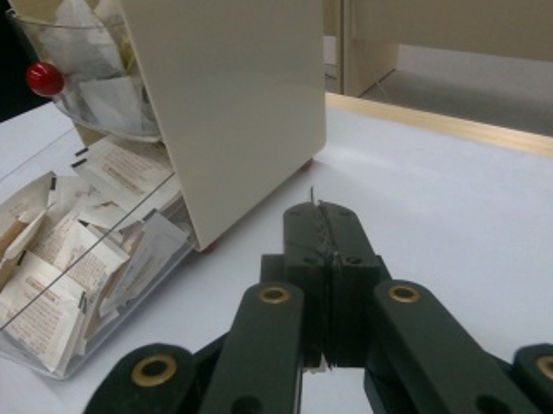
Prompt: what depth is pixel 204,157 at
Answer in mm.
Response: 226

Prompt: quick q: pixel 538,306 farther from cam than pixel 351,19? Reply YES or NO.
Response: NO.

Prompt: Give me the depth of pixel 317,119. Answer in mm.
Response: 308

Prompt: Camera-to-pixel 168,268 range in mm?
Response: 243

